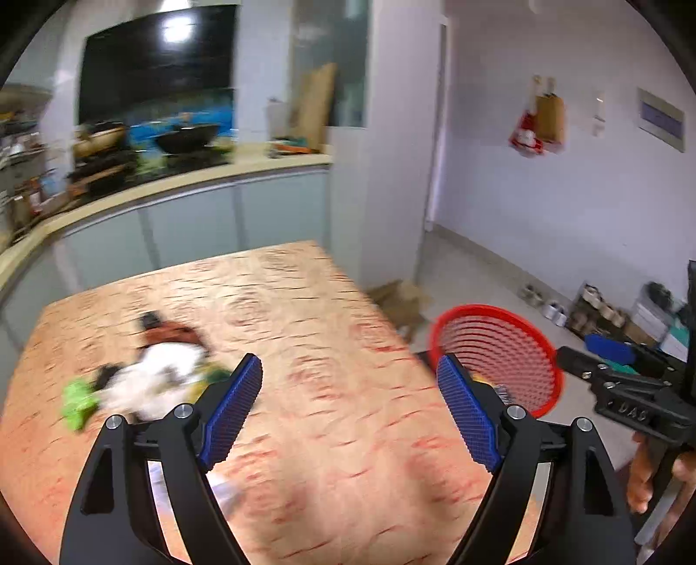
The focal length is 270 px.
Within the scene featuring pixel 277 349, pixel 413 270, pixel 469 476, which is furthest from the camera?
pixel 413 270

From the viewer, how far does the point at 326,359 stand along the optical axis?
28.6 cm

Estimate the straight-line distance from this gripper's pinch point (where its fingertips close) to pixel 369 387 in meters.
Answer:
0.143

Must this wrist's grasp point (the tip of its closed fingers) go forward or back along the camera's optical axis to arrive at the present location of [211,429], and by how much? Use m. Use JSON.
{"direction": "back", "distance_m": 0.067}

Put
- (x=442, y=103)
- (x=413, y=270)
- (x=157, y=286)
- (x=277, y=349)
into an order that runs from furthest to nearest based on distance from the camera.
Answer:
1. (x=442, y=103)
2. (x=413, y=270)
3. (x=157, y=286)
4. (x=277, y=349)

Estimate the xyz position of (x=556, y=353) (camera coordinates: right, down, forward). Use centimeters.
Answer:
(16.5, 5.1, 15.9)

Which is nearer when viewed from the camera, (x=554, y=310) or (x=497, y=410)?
(x=497, y=410)

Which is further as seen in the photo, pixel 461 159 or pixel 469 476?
pixel 461 159

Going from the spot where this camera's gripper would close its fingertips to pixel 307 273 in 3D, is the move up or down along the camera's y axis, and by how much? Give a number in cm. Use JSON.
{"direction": "up", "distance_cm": 6.0}

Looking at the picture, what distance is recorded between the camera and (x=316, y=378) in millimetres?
264

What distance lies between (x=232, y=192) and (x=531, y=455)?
102.7 centimetres

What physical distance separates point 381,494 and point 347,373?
0.431 ft

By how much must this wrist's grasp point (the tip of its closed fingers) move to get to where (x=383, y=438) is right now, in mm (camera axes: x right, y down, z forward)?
(32, 98, 80)

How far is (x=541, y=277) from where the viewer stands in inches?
63.35

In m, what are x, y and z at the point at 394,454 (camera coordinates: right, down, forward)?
(0.041, 0.142, 0.196)

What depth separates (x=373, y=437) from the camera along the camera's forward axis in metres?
0.211

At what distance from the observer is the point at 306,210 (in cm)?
107.7

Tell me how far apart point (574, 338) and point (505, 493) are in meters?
1.854

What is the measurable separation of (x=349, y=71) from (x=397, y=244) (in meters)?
0.725

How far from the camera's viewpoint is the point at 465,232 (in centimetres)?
213.2

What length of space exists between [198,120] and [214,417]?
1.523m

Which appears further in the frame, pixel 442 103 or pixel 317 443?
pixel 442 103

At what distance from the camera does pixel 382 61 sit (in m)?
0.623

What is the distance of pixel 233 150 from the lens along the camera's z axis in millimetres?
1208

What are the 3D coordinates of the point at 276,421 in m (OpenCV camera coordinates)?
(-0.065, 0.121, 0.219)

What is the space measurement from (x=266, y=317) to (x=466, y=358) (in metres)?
0.339

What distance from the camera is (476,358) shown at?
421 mm
